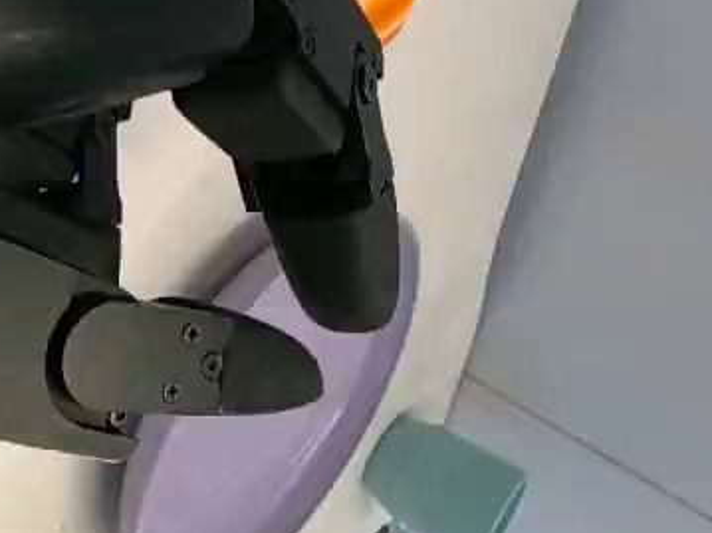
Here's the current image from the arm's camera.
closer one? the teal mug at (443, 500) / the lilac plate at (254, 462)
the lilac plate
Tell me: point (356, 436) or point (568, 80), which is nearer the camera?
point (356, 436)
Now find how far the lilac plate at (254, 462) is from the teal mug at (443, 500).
about 187 mm
